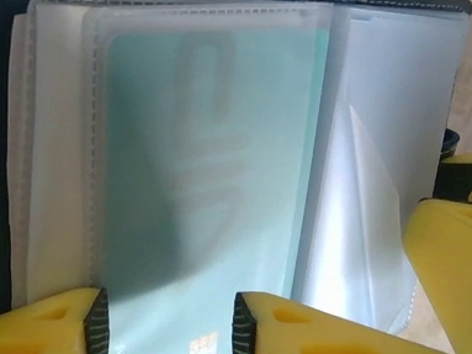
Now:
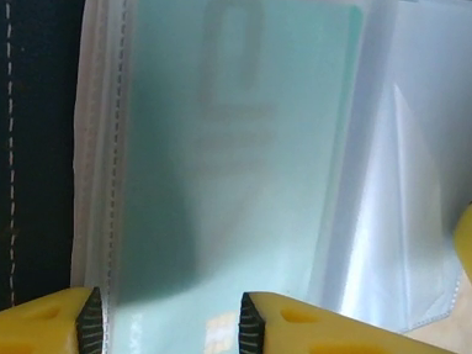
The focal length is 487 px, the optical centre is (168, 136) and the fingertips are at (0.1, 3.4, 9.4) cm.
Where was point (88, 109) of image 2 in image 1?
[21, 163]
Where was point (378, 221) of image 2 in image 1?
[341, 236]
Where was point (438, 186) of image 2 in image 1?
[396, 200]
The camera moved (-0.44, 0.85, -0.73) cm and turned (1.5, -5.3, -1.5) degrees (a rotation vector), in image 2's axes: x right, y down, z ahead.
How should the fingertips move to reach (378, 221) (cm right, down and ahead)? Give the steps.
Match in image 1: (341, 236)
Lens distortion: small
Without the rotation = (341, 236) rotated by (-1.5, 5.3, 1.5) degrees = (392, 259)
Shift in y = 259 - 221 = 38 px
Pixels from centre = 259 - 136 = 123 px
Depth = (focal length · move down - pixels from centre · move ahead) / shift = (487 · 0.85 - 123 · (-0.73)) / 38 = (413.95 - (-89.79)) / 38 = 503.74 / 38 = 13.3 cm
Right of the camera = (x - centre x) · depth / focal length = (378 - 168) · 13.3 / 487 = 5.7 cm
Down from the camera = (y - centre y) · depth / focal length = (221 - 136) · 13.3 / 487 = 2.3 cm
Offset = (right, down, depth) - fingertips = (5.7, 2.3, 13.3) - (0.1, 3.4, 9.4) = (5.6, -1.1, 3.9) cm
Between the fingers? no
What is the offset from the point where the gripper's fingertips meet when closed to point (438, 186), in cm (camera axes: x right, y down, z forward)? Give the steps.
Match in image 1: (396, 200)
Lens distortion: small
Without the rotation = (396, 200) rotated by (-1.5, 5.3, 1.5) degrees = (453, 223)
Shift in y = 223 - 186 = 37 px
Pixels from centre = 223 - 136 = 87 px
Depth = (focal length · move down - pixels from centre · move ahead) / shift = (487 · 0.85 - 87 · (-0.73)) / 37 = (413.95 - (-63.51)) / 37 = 477.46 / 37 = 12.9 cm
Right of the camera = (x - centre x) · depth / focal length = (438 - 168) · 12.9 / 487 = 7.2 cm
Down from the camera = (y - centre y) · depth / focal length = (186 - 136) · 12.9 / 487 = 1.3 cm
Offset = (right, down, depth) - fingertips = (7.2, 1.3, 12.9) - (0.1, 3.4, 9.4) = (7.1, -2.1, 3.5) cm
Between the fingers? no
